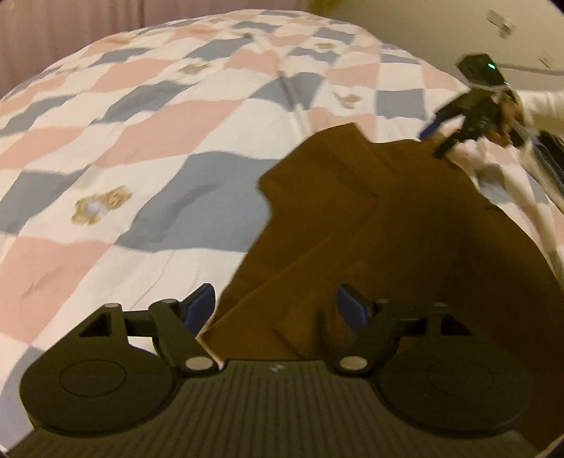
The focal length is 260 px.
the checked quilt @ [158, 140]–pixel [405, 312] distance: 12 inches
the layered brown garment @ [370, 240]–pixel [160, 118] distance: 12 inches
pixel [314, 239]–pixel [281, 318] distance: 3 inches
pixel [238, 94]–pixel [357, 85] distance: 11 inches
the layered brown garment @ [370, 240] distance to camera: 9 inches
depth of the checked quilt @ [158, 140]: 11 inches
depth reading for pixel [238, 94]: 14 inches
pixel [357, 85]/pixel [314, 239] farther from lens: pixel [357, 85]
